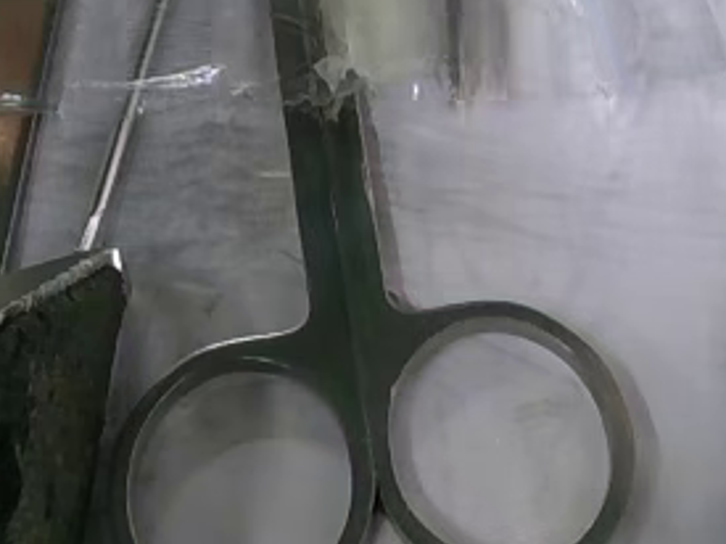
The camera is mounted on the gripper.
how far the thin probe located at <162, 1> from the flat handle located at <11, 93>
0.022 m

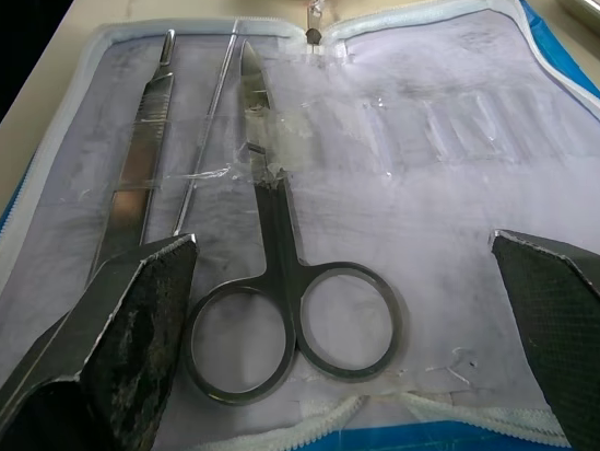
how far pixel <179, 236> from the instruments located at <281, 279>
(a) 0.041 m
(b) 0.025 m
b

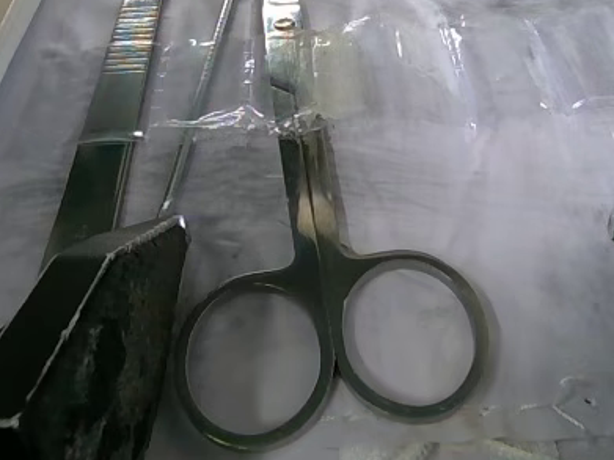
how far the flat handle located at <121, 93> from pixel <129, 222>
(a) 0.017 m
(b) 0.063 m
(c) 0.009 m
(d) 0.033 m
d

